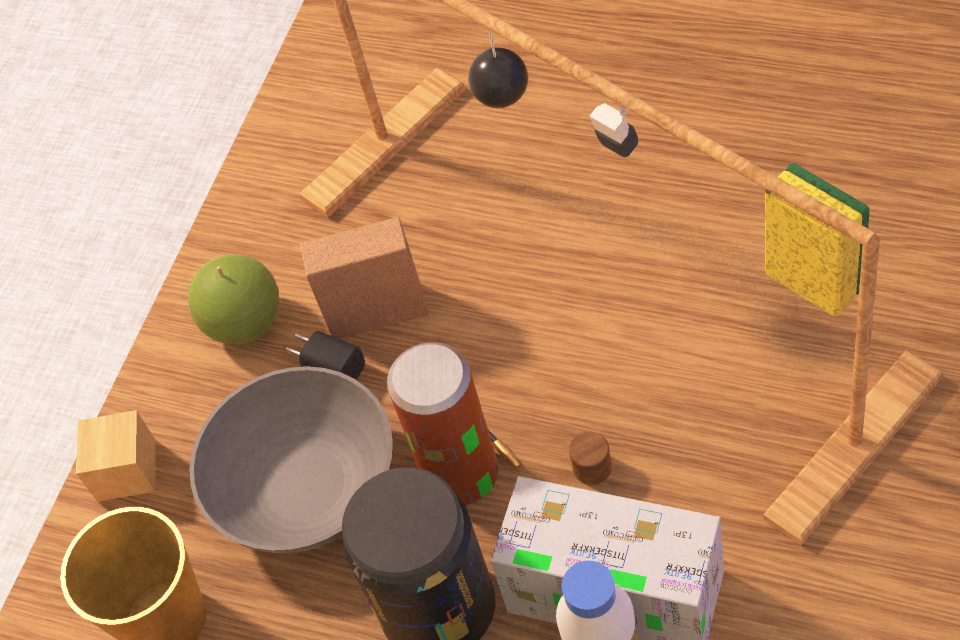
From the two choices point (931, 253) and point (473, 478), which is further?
point (931, 253)

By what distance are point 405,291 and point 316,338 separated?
73mm

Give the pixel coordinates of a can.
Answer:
(444,418)

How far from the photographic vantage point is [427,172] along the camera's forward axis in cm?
128.7

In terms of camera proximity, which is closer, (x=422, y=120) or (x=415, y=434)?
(x=415, y=434)

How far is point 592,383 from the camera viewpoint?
115.9cm

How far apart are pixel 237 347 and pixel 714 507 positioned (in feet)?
1.24

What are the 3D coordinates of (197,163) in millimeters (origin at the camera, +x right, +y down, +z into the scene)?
(-395, -219, 2284)

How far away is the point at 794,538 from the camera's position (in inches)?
41.89

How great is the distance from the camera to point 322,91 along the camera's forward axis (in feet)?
4.43

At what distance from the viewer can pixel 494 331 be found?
1.20m

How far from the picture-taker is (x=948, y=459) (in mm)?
1085

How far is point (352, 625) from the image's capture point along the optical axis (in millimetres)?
1084

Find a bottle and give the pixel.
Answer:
[594, 605]

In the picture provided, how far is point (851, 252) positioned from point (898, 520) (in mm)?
219

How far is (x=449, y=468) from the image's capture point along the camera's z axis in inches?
42.17

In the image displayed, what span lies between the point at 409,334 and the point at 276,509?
0.17 m

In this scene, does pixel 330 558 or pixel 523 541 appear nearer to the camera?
pixel 523 541

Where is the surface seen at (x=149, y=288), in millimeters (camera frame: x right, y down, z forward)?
(-440, -42, 2176)
